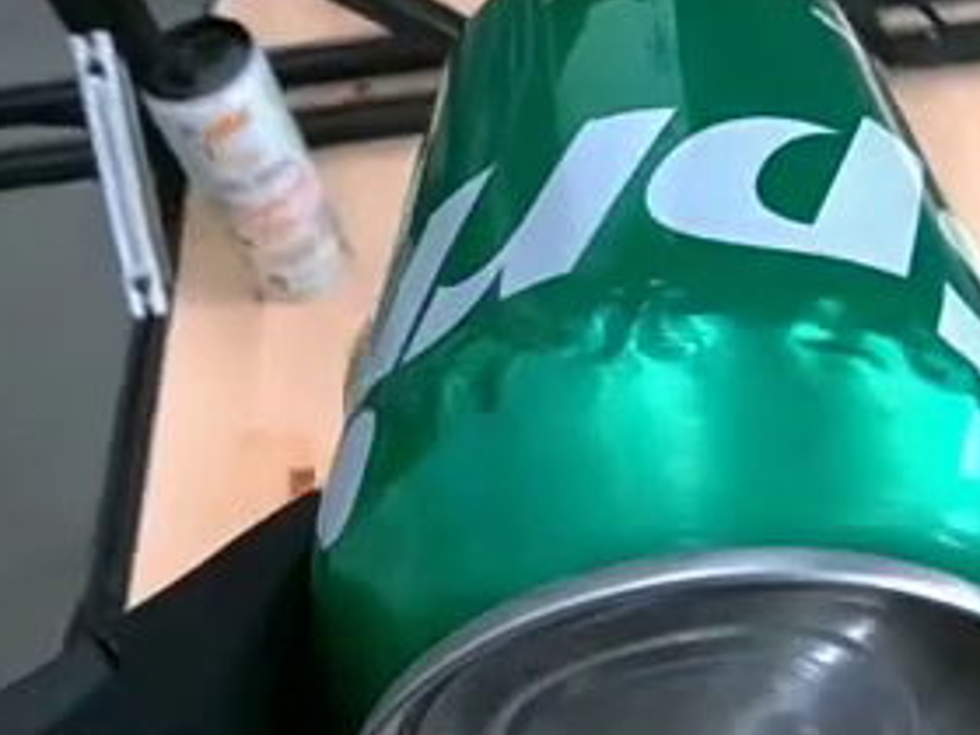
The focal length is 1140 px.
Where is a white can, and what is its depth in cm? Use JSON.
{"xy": [225, 120], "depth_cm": 51.3}
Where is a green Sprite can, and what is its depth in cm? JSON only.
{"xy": [722, 554], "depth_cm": 7.2}
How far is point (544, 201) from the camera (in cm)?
9.6
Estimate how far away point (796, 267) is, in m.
0.085
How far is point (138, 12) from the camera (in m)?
0.599
